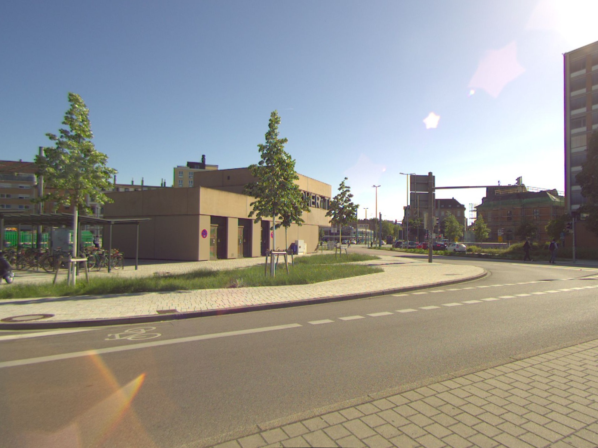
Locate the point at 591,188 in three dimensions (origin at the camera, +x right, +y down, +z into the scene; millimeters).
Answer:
(37838, -4389, 45908)

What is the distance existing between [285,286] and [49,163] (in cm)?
810

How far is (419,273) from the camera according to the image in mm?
14385

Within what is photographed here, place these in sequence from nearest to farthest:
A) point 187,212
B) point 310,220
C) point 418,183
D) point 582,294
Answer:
point 582,294
point 187,212
point 418,183
point 310,220

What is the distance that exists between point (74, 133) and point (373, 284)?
1018cm

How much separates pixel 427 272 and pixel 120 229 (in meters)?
21.4

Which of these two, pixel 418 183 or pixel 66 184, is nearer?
pixel 66 184

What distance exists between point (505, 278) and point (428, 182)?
1382cm

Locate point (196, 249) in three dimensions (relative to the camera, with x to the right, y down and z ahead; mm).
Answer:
(-6432, 1541, 23461)

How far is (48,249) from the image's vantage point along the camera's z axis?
1977 cm

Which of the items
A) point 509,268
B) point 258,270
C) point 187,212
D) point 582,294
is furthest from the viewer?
point 187,212

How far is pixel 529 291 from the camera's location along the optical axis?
31.5 feet

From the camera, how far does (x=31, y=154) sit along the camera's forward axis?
36.7ft

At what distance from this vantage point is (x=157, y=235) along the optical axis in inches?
984

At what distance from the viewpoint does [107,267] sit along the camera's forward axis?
58.2ft

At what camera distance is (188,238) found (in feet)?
77.7

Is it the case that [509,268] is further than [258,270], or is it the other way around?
[509,268]

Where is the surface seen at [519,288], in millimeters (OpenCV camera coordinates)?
(6330, 1773, 10265)

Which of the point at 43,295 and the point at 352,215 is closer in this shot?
the point at 43,295

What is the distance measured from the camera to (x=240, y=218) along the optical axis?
28.0 meters

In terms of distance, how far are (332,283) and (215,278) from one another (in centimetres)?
387

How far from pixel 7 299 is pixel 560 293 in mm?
13819

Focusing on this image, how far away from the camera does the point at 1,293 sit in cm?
1031
